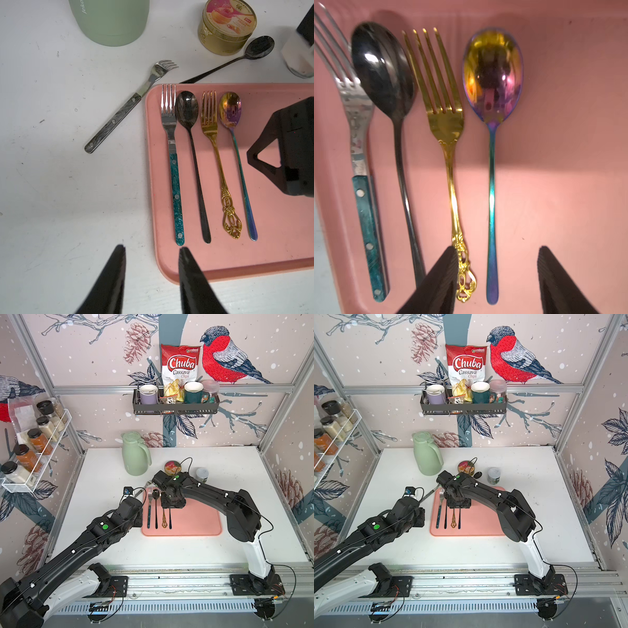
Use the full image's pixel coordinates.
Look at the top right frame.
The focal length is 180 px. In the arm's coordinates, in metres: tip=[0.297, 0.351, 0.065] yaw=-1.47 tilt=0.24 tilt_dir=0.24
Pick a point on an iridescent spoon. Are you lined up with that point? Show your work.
Iridescent spoon: pixel (491, 190)
Spot straight below the gripper: (500, 206)
Offset right in the picture ≈ -0.008 m
Offset up in the picture ≈ 0.013 m
Picture right, in the arm's axes = (cos(yaw), sin(yaw)) = (cos(-1.47), sin(-1.47)) = (0.101, -0.995)
Picture up, in the arm's axes = (-sin(yaw), cos(yaw)) = (0.995, 0.101)
Move = offset right * picture right + offset up * picture up = -0.008 * (0.101, -0.995) + 0.013 * (0.995, 0.101) = (0.012, 0.009) m
Goal = tip + move = (0.297, 0.351) + (0.012, 0.009) = (0.309, 0.360) m
Length of the move = sqrt(0.012^2 + 0.009^2) = 0.015 m
Lined up (within 0.02 m)? 0.015 < 0.02, so yes
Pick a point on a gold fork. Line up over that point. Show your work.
Gold fork: pixel (447, 130)
Spot straight below the gripper: (500, 206)
Offset right in the picture ≈ -0.040 m
Offset up in the picture ≈ 0.058 m
Picture right, in the arm's axes = (cos(yaw), sin(yaw)) = (cos(-1.47), sin(-1.47)) = (0.101, -0.995)
Picture up, in the arm's axes = (-sin(yaw), cos(yaw)) = (0.995, 0.101)
Move = offset right * picture right + offset up * picture up = -0.040 * (0.101, -0.995) + 0.058 * (0.995, 0.101) = (0.054, 0.046) m
Goal = tip + move = (0.297, 0.351) + (0.054, 0.046) = (0.351, 0.397) m
Length of the move = sqrt(0.054^2 + 0.046^2) = 0.071 m
Lined up already (within 0.02 m)? 0.071 >= 0.02, so no
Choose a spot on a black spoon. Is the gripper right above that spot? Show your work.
Black spoon: pixel (384, 70)
Spot straight below the gripper: (500, 206)
Offset right in the picture ≈ -0.075 m
Offset up in the picture ≈ 0.094 m
Picture right, in the arm's axes = (cos(yaw), sin(yaw)) = (cos(-1.47), sin(-1.47)) = (0.101, -0.995)
Picture up, in the arm's axes = (-sin(yaw), cos(yaw)) = (0.995, 0.101)
Move = offset right * picture right + offset up * picture up = -0.075 * (0.101, -0.995) + 0.094 * (0.995, 0.101) = (0.086, 0.084) m
Goal = tip + move = (0.297, 0.351) + (0.086, 0.084) = (0.383, 0.435) m
Length of the move = sqrt(0.086^2 + 0.084^2) = 0.120 m
Lined up (within 0.02 m)? 0.120 >= 0.02, so no
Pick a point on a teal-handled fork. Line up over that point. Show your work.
Teal-handled fork: pixel (359, 135)
Spot straight below the gripper: (500, 206)
Offset right in the picture ≈ -0.109 m
Offset up in the picture ≈ 0.054 m
Picture right, in the arm's axes = (cos(yaw), sin(yaw)) = (cos(-1.47), sin(-1.47)) = (0.101, -0.995)
Picture up, in the arm's axes = (-sin(yaw), cos(yaw)) = (0.995, 0.101)
Move = offset right * picture right + offset up * picture up = -0.109 * (0.101, -0.995) + 0.054 * (0.995, 0.101) = (0.043, 0.114) m
Goal = tip + move = (0.297, 0.351) + (0.043, 0.114) = (0.340, 0.465) m
Length of the move = sqrt(0.043^2 + 0.114^2) = 0.122 m
Lined up already (within 0.02 m)? 0.122 >= 0.02, so no
